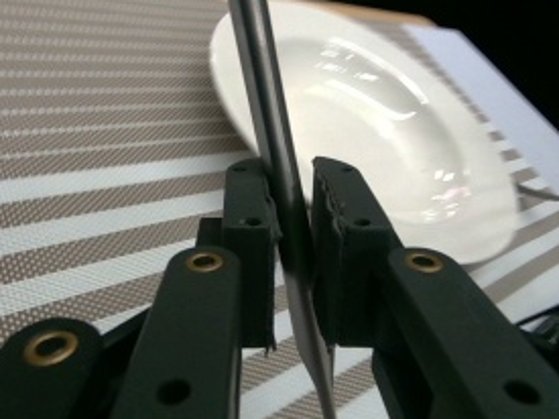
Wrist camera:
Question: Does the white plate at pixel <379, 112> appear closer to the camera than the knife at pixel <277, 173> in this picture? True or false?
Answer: False

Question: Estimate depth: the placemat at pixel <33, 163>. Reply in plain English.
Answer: From where the picture was taken, the placemat at pixel <33, 163> is about 0.182 metres away.

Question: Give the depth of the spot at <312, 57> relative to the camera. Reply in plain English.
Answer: The spot at <312, 57> is at a depth of 0.306 metres.

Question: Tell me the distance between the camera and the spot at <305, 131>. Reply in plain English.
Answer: The spot at <305, 131> lies at roughly 0.271 metres from the camera.

